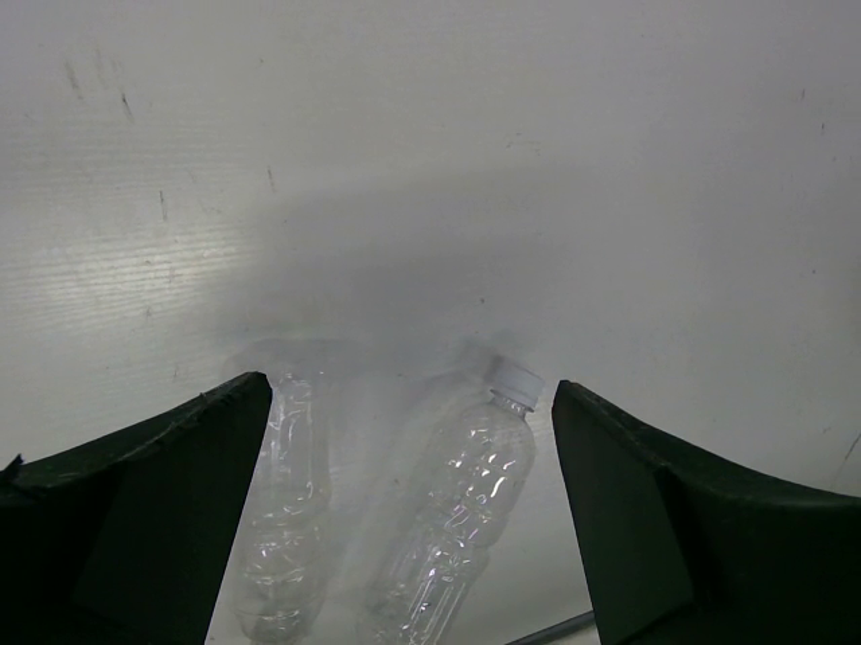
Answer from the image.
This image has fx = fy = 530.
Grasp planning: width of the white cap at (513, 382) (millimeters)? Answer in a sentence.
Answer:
Width-wise, the white cap at (513, 382) comes in at 25 millimeters.
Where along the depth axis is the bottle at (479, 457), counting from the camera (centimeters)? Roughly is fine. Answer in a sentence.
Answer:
The bottle at (479, 457) is at a depth of 39 centimeters.
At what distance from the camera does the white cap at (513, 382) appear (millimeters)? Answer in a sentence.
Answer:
From the viewpoint of this photo, the white cap at (513, 382) is 385 millimeters away.
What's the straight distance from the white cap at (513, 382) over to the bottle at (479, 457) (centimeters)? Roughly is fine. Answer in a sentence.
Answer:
The vector from the white cap at (513, 382) to the bottle at (479, 457) has a length of 6 centimeters.
